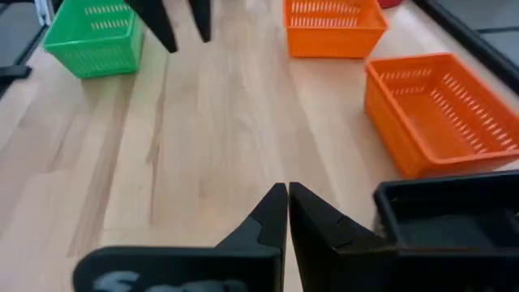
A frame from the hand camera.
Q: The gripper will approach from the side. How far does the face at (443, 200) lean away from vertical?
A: 12°
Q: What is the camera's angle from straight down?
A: 38°
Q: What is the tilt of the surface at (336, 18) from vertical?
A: 16°
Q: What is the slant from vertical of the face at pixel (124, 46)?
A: 10°
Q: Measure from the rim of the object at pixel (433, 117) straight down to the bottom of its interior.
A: 6.1 centimeters
